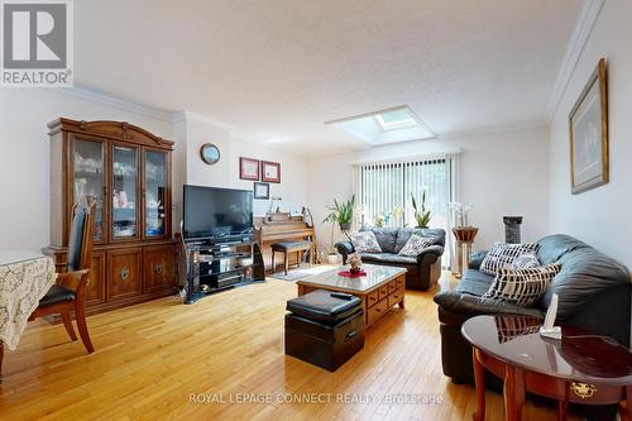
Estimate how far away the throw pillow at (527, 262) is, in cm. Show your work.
Edge pixels: (510, 266), (539, 262)
Physical span ≈ 26.3 cm
Span in the image = sqrt((539 - 510)^2 + (266 - 262)^2) = 29 px
Focal length ≈ 290 px
Distance = focal length * physical span / span in the image = 290 * 26.3 / 29 = 263.0 cm
